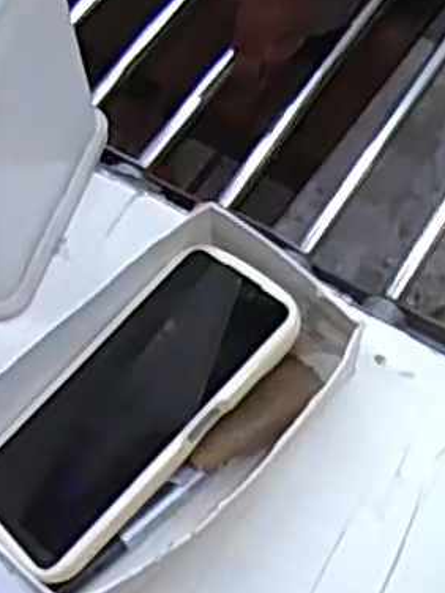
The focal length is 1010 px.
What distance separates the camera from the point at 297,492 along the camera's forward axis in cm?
47.7

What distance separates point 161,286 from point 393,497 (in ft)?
0.492

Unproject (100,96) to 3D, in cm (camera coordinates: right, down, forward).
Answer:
(-8.3, -13.5, 67.8)

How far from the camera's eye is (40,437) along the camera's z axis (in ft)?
1.578

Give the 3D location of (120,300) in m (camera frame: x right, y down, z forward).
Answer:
(-0.050, 0.002, 0.492)

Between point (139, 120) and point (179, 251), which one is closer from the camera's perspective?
point (179, 251)

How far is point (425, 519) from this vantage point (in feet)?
1.535

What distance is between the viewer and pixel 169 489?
1.522 ft

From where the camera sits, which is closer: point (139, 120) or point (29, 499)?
point (29, 499)

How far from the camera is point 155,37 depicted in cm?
69.7

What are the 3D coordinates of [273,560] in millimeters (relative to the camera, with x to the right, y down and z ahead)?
(23, 121, 462)

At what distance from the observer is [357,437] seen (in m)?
0.488

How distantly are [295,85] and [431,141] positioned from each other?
22.5 centimetres

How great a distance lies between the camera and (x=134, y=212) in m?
0.560

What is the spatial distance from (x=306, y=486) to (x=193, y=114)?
27.6 cm

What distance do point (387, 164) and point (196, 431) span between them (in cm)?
42.9

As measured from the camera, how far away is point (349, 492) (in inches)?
18.69

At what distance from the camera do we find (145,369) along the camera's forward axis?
49.6cm

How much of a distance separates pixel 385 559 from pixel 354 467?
0.147ft

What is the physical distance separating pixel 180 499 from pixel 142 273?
4.37 inches
